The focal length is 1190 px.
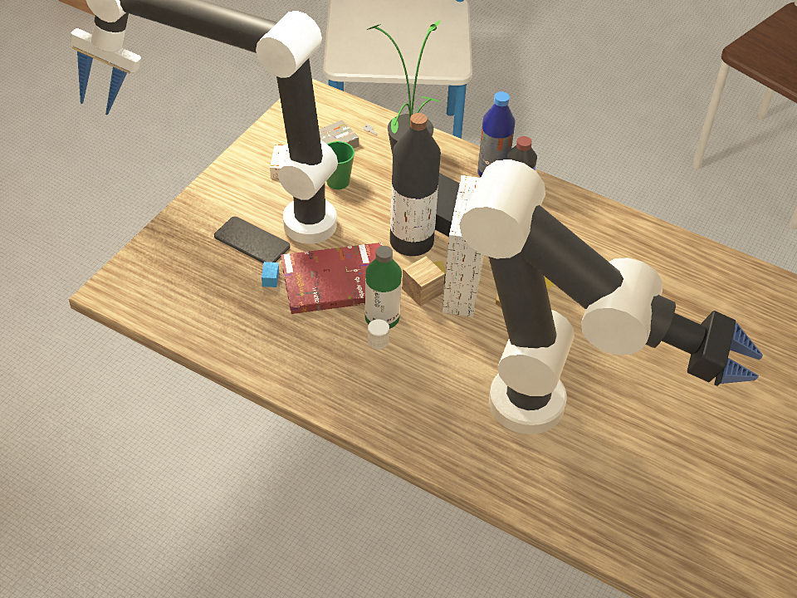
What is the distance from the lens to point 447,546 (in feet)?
9.759

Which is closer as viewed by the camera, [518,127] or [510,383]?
[510,383]

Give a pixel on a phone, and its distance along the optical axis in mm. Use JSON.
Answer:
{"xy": [251, 240], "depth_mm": 2339}

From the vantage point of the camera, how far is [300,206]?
230.3cm

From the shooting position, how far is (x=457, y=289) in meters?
2.185

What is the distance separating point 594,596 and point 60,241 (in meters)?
1.905

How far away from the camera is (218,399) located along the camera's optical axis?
3.256 metres

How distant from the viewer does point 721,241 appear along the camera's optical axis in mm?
3721

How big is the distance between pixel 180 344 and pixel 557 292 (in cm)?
71.7

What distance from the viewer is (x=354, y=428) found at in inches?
81.04

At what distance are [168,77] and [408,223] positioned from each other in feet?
7.118

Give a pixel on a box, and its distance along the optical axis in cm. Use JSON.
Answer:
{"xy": [462, 259], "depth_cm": 212.5}

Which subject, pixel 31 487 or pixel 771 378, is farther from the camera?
pixel 31 487

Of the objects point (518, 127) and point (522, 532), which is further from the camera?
point (518, 127)

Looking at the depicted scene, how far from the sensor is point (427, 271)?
87.94 inches

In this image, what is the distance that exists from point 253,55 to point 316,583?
2.110 metres

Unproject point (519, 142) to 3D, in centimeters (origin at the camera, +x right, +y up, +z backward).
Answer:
(24.0, 31.1, -237.1)

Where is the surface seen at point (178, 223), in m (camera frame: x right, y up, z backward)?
(-0.438, 0.152, -2.376)

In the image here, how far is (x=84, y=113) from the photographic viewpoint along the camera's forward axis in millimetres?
4033
